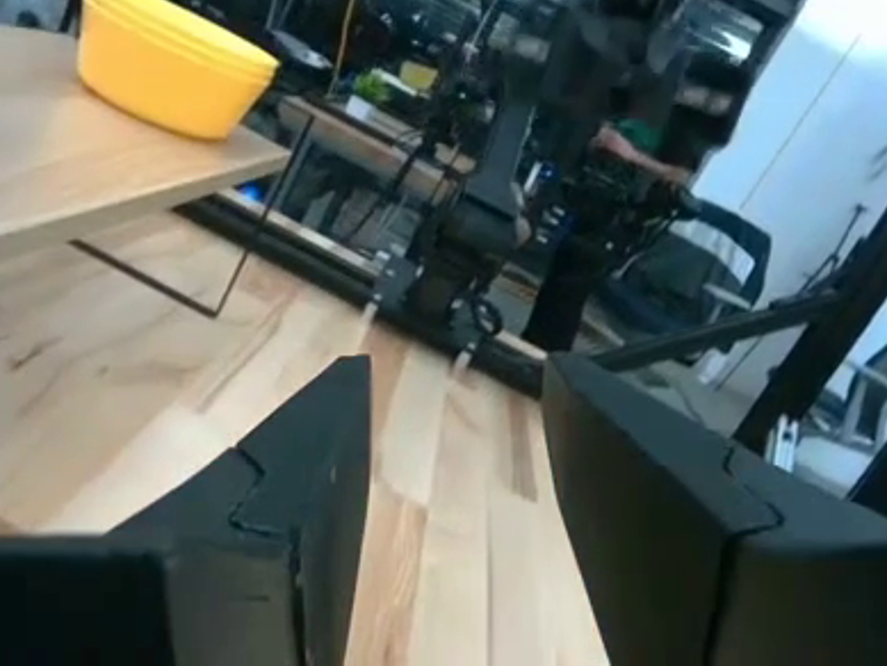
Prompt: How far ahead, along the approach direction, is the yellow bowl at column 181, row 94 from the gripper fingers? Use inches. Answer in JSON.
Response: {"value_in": 13}

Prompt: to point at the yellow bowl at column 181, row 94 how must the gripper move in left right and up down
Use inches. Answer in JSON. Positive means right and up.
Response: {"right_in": -5, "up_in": 0}

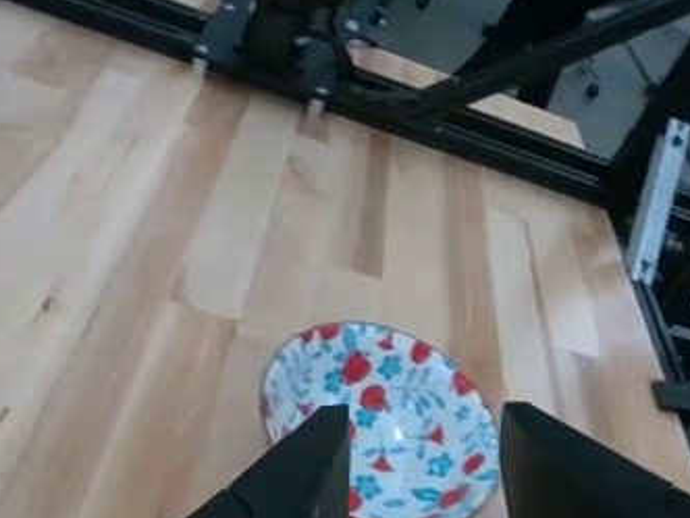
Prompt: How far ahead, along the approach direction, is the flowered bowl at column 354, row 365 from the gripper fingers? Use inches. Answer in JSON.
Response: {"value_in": 9}

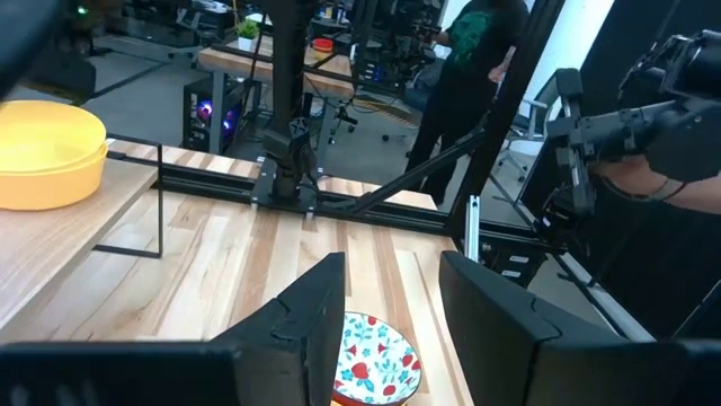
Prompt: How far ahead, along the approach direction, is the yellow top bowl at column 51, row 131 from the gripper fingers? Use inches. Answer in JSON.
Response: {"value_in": 11}

